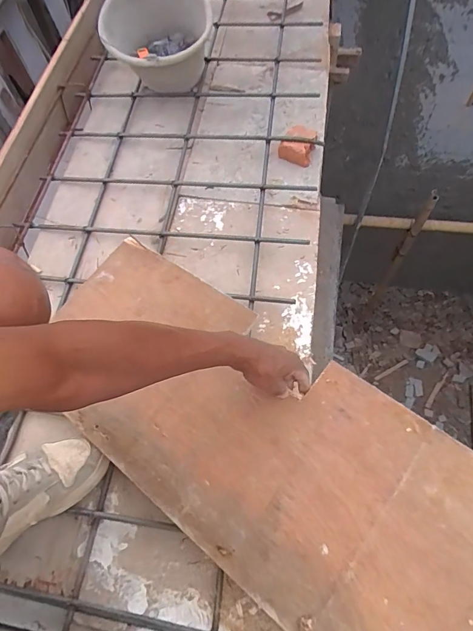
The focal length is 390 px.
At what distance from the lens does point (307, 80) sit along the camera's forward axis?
3.567ft

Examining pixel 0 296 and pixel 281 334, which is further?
pixel 281 334

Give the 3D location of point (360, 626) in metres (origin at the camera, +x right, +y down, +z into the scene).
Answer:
(0.147, 0.368, 0.466)

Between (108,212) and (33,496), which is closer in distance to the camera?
(33,496)

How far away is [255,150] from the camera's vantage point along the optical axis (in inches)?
37.37

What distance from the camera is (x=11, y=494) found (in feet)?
1.74

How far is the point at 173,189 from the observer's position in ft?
2.96

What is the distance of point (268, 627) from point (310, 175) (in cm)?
86.2

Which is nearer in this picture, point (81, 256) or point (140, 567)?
point (140, 567)

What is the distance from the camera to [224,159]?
0.95 m

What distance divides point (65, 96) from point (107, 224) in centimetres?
41.1

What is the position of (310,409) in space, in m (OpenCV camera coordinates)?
(0.107, 0.135, 0.569)

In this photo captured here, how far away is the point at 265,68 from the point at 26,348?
42.56 inches

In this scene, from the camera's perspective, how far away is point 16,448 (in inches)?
25.75

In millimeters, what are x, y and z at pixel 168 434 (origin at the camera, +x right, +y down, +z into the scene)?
(-102, 180, 594)

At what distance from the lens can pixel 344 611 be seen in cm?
47.3

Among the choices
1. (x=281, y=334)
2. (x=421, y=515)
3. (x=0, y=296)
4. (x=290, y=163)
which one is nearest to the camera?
(x=0, y=296)

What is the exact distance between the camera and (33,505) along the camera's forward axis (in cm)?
54.5

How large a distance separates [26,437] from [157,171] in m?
0.64

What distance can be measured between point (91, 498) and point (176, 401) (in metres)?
0.20

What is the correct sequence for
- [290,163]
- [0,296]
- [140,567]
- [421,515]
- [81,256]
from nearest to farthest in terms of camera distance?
[0,296] < [421,515] < [140,567] < [81,256] < [290,163]

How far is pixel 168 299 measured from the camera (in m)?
0.68

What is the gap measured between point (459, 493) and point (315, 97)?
3.078ft
